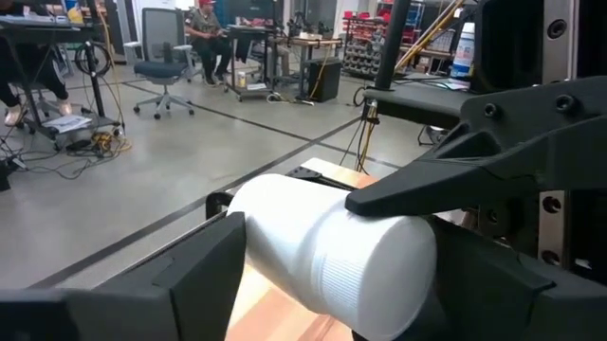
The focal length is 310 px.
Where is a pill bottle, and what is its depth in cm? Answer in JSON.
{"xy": [326, 251], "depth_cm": 8.2}
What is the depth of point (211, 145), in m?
2.713
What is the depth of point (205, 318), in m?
0.074
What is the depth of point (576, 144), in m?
0.082
